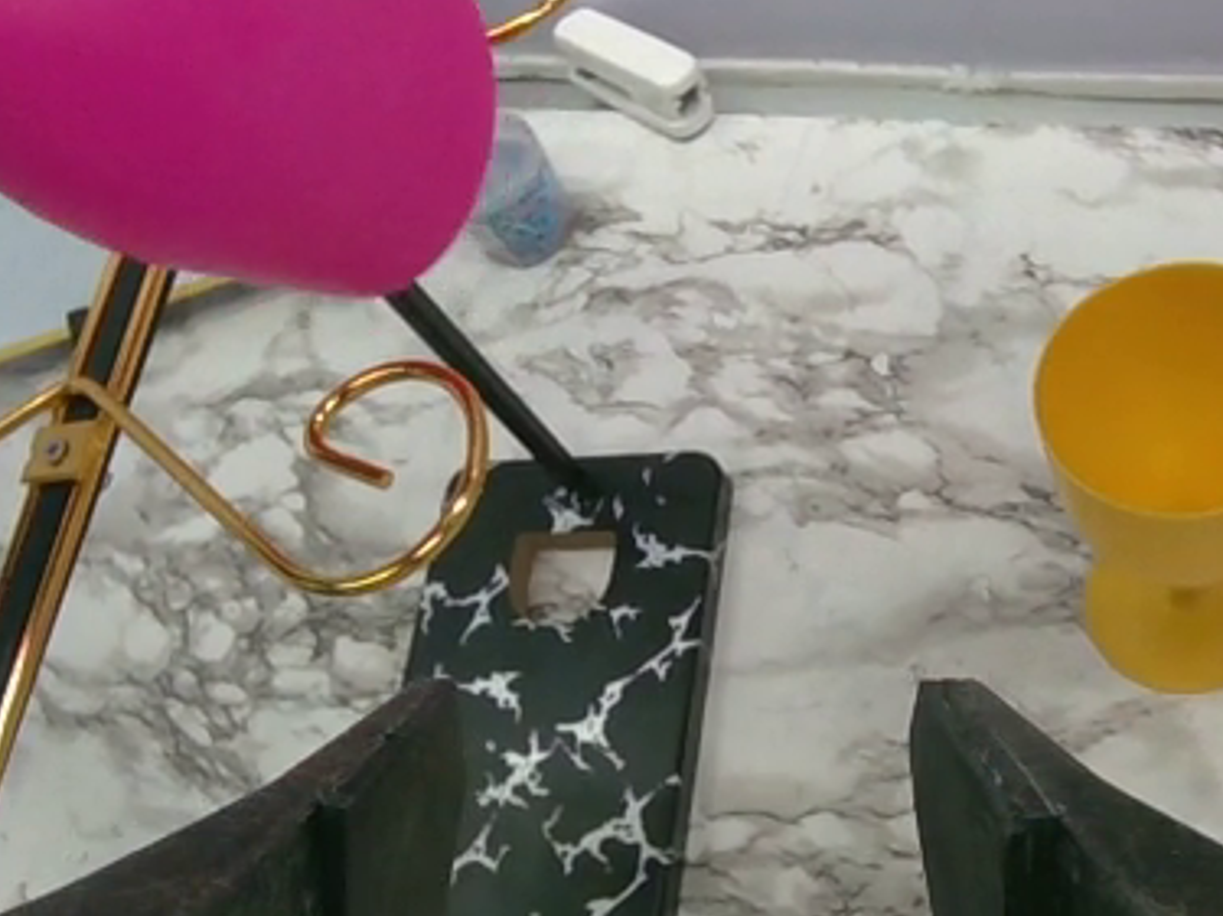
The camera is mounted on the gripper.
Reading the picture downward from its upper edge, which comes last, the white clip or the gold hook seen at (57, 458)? The gold hook.
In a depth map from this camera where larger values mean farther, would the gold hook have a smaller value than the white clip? Yes.
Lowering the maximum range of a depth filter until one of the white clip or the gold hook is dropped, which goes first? The white clip.
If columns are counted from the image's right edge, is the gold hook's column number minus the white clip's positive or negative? Positive.
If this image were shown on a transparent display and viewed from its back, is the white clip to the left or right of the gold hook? Left.
